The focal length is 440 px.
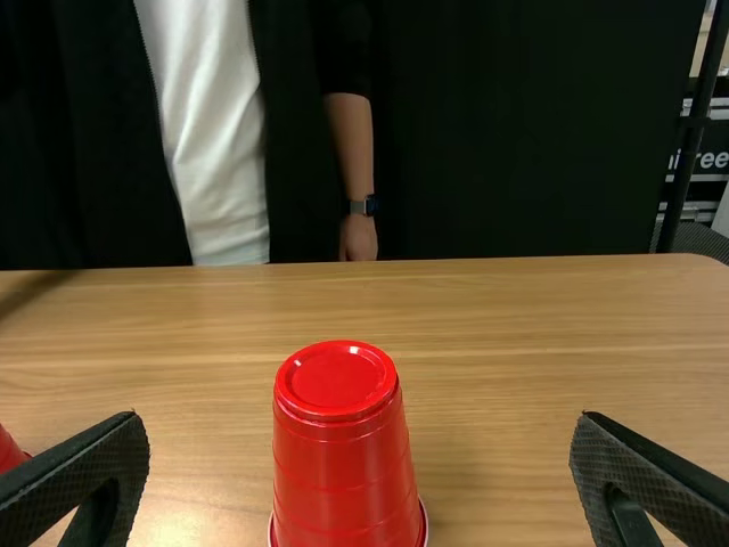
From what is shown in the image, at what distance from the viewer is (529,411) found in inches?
13.87

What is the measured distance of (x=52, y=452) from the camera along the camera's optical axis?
0.072 metres

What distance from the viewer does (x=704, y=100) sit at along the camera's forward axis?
0.960 metres

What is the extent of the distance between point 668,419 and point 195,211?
60.7 centimetres

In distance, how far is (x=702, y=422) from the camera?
334mm

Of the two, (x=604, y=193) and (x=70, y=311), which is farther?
(x=604, y=193)

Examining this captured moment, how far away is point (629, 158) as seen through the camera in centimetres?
80.2

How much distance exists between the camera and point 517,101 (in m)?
0.752

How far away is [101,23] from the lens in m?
0.554

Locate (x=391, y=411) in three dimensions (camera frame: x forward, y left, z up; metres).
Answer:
(0.219, -0.017, -0.068)

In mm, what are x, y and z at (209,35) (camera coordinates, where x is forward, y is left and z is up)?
(559, 189, 306)

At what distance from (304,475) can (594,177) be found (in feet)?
2.631

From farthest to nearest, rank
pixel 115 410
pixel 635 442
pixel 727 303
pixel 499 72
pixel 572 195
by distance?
1. pixel 572 195
2. pixel 499 72
3. pixel 727 303
4. pixel 115 410
5. pixel 635 442

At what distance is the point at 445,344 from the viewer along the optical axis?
44.3 centimetres

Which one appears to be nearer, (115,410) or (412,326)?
(115,410)

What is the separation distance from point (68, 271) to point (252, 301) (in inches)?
12.73

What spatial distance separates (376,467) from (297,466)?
38mm

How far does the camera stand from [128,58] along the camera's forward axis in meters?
0.569

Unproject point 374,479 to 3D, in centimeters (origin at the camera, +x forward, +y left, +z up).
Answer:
(21.6, -0.8, -10.0)

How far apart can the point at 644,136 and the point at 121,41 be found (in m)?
0.852

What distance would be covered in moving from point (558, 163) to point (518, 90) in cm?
15.1

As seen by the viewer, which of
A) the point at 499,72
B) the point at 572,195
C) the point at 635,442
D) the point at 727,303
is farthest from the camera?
the point at 572,195
